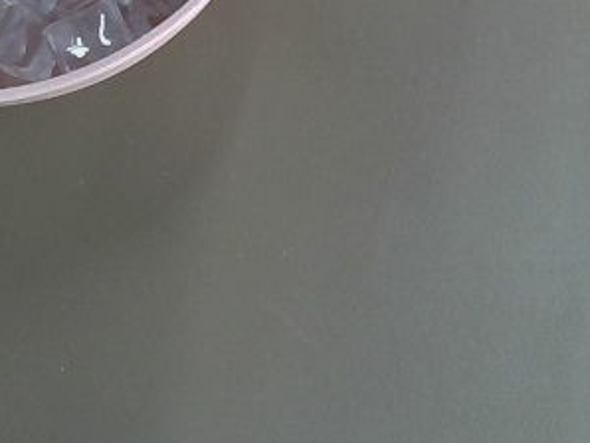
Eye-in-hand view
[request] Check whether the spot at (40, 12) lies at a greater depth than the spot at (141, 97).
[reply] No
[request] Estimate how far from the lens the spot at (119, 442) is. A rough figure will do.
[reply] 0.33 m
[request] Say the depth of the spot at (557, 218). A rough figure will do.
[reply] 0.35 m
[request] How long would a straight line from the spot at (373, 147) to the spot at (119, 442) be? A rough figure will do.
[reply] 0.14 m
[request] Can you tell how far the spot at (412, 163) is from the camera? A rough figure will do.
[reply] 0.35 m
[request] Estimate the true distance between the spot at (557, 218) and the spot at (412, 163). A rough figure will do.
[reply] 0.06 m
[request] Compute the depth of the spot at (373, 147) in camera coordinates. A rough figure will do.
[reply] 0.35 m
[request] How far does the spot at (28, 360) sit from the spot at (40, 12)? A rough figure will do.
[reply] 0.13 m
